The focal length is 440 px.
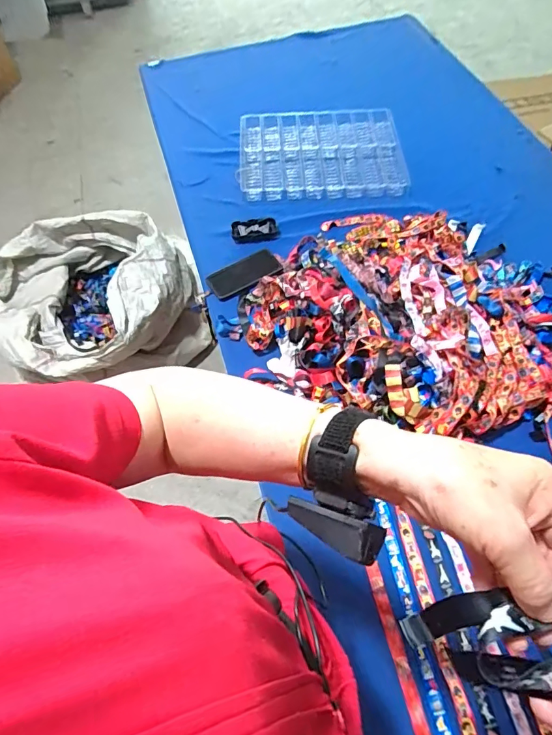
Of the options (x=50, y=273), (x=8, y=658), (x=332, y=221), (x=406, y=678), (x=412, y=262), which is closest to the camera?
(x=8, y=658)

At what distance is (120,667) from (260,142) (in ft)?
4.309

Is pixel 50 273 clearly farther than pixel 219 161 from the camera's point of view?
Yes

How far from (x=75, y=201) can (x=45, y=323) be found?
126.9 cm

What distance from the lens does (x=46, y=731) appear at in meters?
0.143

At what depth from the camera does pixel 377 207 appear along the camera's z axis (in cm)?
114.4

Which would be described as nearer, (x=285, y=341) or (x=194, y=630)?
(x=194, y=630)

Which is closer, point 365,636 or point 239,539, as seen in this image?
point 239,539

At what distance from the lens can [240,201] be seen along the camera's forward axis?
3.730ft

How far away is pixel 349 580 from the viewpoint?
647 millimetres

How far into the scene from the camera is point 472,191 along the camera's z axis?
115.0cm

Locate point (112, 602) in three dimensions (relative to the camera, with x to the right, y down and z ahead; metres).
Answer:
(-0.067, 0.096, 0.175)

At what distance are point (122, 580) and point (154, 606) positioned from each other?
1.7cm

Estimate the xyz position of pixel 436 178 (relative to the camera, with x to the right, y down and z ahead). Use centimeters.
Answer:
(42.1, -49.6, 117.6)

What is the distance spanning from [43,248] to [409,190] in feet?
4.187

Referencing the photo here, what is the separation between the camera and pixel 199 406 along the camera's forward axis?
0.348 metres

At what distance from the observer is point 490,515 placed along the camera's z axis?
9.20 inches

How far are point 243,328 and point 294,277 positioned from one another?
0.155 meters

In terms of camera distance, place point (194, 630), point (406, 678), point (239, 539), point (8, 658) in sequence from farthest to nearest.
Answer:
point (406, 678), point (239, 539), point (194, 630), point (8, 658)

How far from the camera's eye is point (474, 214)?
1099 millimetres

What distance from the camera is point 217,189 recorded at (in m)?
1.149

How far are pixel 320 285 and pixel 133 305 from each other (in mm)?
710

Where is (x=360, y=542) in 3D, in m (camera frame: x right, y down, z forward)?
(0.054, 0.112, 0.278)
